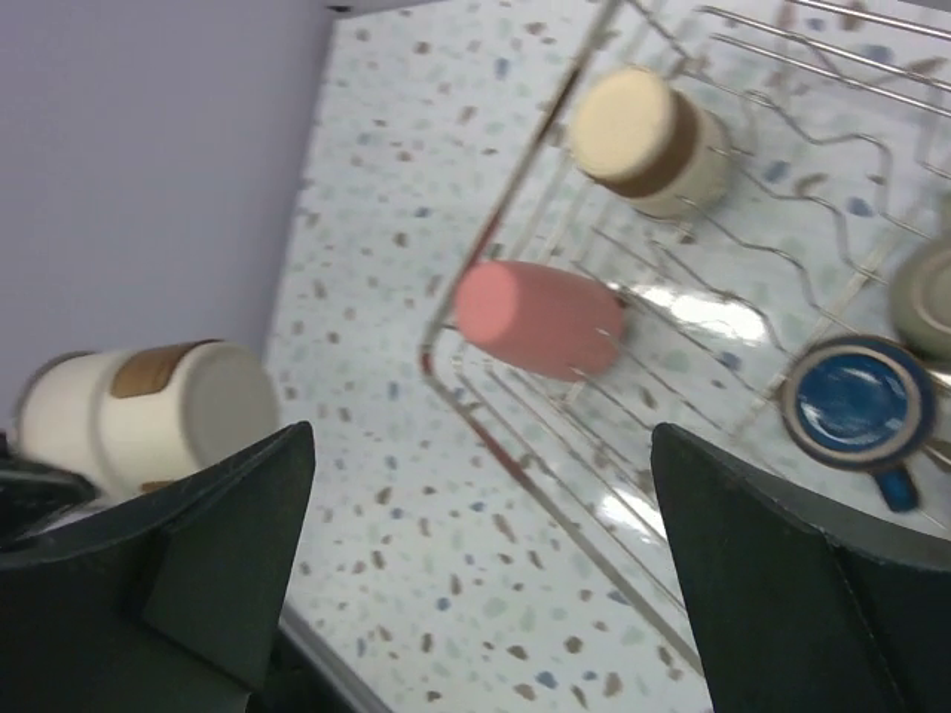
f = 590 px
Is the breadth of the pink cup smaller than 40 mm?
no
How much distance separates the camera from the blue mug?
approximately 251 mm
